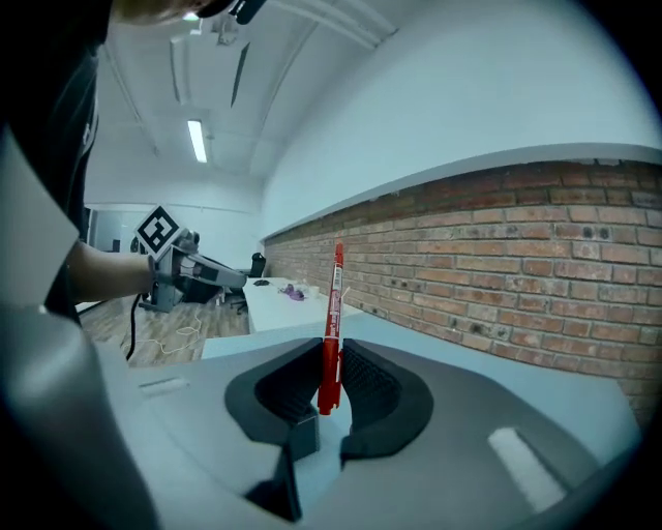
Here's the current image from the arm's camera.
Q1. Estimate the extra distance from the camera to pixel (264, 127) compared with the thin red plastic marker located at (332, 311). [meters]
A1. 1.71 m

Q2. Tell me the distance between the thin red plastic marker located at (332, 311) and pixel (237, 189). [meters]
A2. 4.23 m

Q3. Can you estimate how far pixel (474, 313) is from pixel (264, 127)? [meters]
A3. 3.08 m

